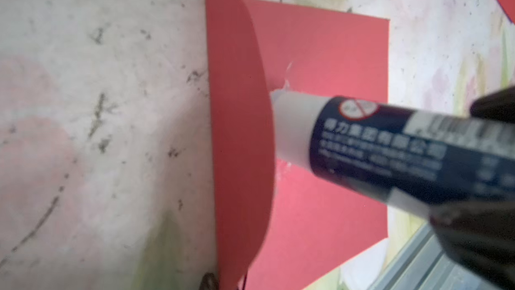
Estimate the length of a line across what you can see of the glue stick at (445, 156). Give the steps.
Real span: about 1.9 cm
Edges: (438, 204), (452, 116)
Apparent span = sqrt((452 - 438)^2 + (204 - 116)^2) = 89 px
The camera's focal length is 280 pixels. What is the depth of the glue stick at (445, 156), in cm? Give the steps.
Depth = focal length * real span / apparent span = 280 * 1.9 / 89 = 6.0 cm
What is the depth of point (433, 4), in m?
0.172
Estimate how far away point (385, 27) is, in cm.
14.1
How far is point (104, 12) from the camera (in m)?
0.070
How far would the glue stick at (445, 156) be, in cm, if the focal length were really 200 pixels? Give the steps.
Depth = focal length * real span / apparent span = 200 * 1.9 / 89 = 4.3 cm
